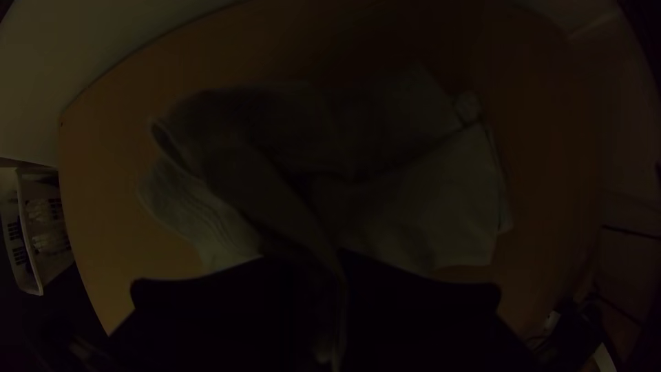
Question: closer one? point (300, 61) / the t-shirt located at (441, 213)
Answer in JSON.
Answer: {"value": "t-shirt located at (441, 213)"}

Question: Could you estimate how far point (513, 238) is from the camera? I need it in mm. Answer in JSON.
Answer: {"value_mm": 254}

Question: Depth-wise, point (251, 28) or point (418, 138): which comes first? Answer in JSON.
Answer: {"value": "point (418, 138)"}

Question: Measure the straight-line distance from point (377, 144) to the t-shirt located at (441, 213). I need it in mm. Answer in JSON.
Answer: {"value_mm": 88}

Question: If you stretched a string from point (300, 61) straight to point (338, 62), how long would it be? I need it in mm. Answer in JSON.
Answer: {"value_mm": 44}

Question: Could you estimate how far point (338, 62) is from the camera? I need it in mm. Answer in JSON.
Answer: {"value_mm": 251}

